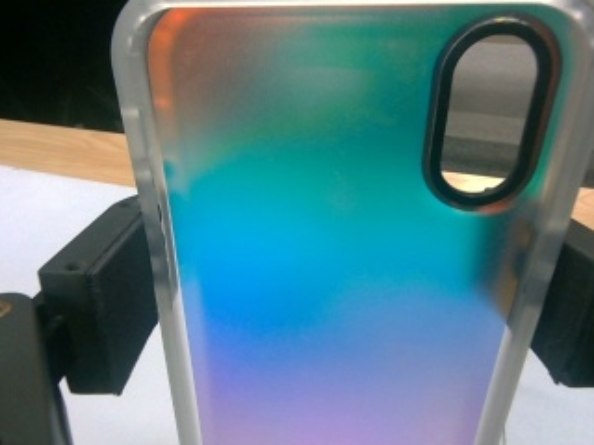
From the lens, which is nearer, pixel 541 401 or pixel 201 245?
pixel 201 245

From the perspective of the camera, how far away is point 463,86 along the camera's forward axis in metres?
1.76

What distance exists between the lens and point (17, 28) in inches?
45.22

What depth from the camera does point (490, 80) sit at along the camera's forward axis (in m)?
1.77

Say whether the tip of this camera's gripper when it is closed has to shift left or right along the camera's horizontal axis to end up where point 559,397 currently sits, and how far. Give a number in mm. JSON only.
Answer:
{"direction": "right", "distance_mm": 135}

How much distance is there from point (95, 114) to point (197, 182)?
156.2cm

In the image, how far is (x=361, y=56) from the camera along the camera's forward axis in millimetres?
65

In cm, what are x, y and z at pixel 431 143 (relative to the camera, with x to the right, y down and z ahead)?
(2.3, -1.4, 7.0)

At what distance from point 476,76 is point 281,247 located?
2.01m

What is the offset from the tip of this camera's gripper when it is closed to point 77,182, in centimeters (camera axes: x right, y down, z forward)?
(-23.1, -4.7, 29.3)

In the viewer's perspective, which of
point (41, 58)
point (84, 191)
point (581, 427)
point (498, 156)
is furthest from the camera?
point (498, 156)

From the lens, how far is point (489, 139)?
1499mm

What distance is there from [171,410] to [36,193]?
0.28 meters

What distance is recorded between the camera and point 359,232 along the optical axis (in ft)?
0.25

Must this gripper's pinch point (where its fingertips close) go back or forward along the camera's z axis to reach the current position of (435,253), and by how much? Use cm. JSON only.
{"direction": "back", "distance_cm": 3.4}

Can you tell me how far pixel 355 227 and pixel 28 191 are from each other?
43.2 cm

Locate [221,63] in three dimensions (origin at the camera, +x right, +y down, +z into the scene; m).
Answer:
(-0.013, -0.026, 0.067)

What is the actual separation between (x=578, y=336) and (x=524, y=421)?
172mm

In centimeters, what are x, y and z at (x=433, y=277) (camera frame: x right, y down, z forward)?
(2.7, 1.1, 8.0)

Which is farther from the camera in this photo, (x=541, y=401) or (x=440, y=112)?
(x=541, y=401)

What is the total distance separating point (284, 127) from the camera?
0.07 metres

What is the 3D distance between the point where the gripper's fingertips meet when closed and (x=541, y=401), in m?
0.19

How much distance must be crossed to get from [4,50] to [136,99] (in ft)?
4.75

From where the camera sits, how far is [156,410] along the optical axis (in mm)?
239

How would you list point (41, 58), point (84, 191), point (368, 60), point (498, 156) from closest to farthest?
point (368, 60)
point (84, 191)
point (41, 58)
point (498, 156)

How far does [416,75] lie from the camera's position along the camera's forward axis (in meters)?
0.07

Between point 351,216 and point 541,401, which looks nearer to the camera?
point 351,216
